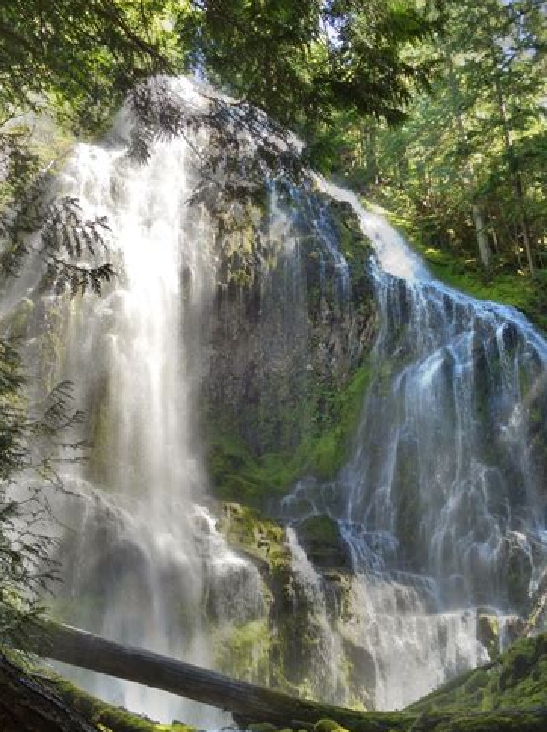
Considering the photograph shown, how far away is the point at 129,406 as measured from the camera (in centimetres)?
1775

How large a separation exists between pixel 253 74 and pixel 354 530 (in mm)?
12571

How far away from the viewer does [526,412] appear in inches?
688

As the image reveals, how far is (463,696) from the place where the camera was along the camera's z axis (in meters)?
8.28

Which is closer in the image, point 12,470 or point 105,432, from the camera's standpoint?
point 12,470

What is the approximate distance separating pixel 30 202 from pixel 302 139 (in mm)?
2511

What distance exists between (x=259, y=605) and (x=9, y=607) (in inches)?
324

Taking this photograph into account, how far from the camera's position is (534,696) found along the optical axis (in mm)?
6828

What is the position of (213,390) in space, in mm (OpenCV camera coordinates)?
(-1749, 716, 19984)

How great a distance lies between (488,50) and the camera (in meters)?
21.6

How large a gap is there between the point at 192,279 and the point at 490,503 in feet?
34.3

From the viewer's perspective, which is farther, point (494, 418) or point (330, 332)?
point (330, 332)

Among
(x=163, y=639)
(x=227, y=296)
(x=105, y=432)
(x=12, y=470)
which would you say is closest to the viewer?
(x=12, y=470)

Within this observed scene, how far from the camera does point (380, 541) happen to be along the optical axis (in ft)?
52.5

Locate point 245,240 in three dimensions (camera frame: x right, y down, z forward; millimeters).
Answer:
(-854, -3826, 21037)

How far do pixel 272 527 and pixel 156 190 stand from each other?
1181cm

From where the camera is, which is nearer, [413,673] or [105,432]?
[413,673]

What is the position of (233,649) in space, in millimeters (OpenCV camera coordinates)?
(-730, 5177, 12228)

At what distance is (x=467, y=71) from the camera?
2150 cm

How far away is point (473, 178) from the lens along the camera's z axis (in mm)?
24869

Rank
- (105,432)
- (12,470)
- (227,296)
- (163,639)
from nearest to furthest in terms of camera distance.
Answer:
(12,470), (163,639), (105,432), (227,296)

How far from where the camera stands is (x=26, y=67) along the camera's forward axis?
6034 mm

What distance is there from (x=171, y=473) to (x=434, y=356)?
26.1 ft
